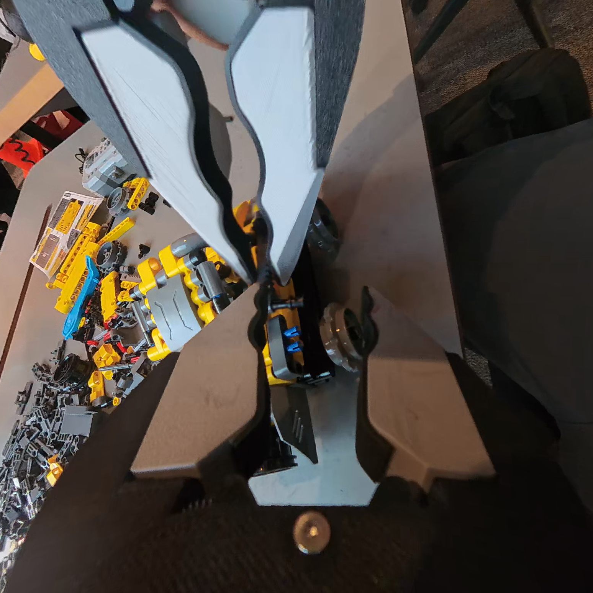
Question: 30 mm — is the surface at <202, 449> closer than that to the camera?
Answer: nope

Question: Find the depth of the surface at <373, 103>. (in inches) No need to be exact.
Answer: 10 in

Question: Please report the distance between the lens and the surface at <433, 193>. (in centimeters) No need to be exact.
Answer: 19 cm

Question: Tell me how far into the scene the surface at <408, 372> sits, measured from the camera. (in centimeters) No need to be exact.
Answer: 8 cm

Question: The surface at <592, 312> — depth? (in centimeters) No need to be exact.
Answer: 21 cm

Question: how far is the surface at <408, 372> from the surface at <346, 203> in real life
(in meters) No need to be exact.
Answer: 0.17 m

